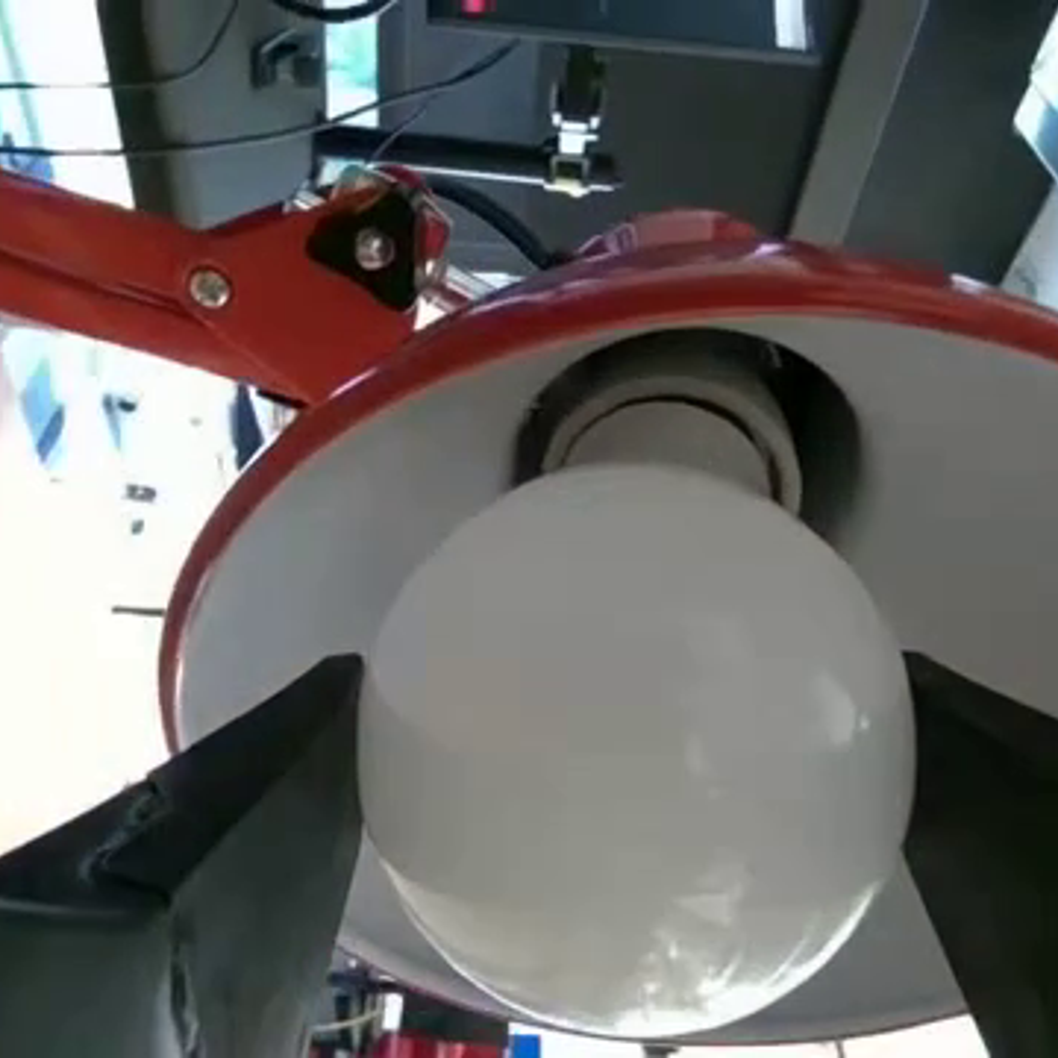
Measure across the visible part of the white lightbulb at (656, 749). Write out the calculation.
Actual size ≈ 5.3 cm
Edge pixels: (360, 749), (912, 749)
Size in the image = 912 − 360 = 552 px
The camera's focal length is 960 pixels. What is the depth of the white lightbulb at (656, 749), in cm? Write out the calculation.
Distance from the camera = focal length × actual size ÷ size in the image = 960 × 5.3 ÷ 552 = 9.2 cm
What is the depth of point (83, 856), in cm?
6.2
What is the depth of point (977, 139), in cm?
308.5
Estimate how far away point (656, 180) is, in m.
3.20
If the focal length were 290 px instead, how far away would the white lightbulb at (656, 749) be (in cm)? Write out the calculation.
Distance from the camera = focal length × actual size ÷ size in the image = 290 × 5.3 ÷ 552 = 2.8 cm
